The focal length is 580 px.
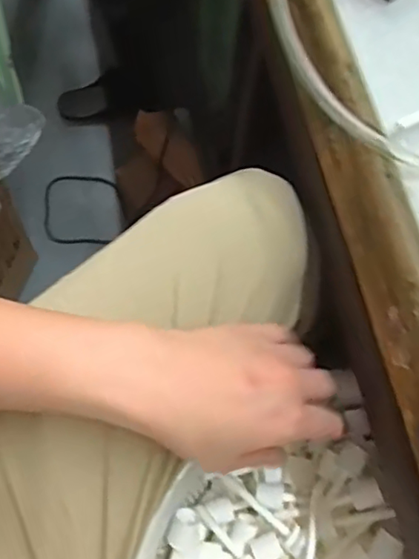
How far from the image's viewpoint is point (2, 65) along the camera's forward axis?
98.9cm

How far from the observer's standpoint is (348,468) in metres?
0.428

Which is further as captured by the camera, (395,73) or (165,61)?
(165,61)

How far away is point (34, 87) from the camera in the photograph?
1.377 meters

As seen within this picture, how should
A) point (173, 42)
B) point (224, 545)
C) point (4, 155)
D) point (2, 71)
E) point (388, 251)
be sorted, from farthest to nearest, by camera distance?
point (173, 42) → point (2, 71) → point (4, 155) → point (224, 545) → point (388, 251)

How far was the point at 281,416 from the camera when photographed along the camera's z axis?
0.985ft

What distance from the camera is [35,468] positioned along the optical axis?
32.5cm

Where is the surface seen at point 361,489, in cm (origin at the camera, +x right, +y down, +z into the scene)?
(10.8, 14.9, 42.3)

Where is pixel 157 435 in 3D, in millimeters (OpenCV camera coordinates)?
(-26, 76, 288)

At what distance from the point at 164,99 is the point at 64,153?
8.91 inches

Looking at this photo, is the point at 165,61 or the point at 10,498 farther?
the point at 165,61

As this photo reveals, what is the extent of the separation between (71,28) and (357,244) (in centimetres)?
123.7

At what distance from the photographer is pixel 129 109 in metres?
1.155

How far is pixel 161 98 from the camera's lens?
1.135 m

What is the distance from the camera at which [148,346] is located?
28.0cm

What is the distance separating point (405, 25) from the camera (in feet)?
1.198

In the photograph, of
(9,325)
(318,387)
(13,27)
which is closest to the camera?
(9,325)

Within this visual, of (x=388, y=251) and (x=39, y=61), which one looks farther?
(x=39, y=61)

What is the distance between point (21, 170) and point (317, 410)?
3.017ft

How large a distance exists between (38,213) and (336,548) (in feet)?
2.765

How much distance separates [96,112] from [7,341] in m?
0.971

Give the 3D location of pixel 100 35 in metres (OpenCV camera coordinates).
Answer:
(-0.217, -0.486, 1.116)
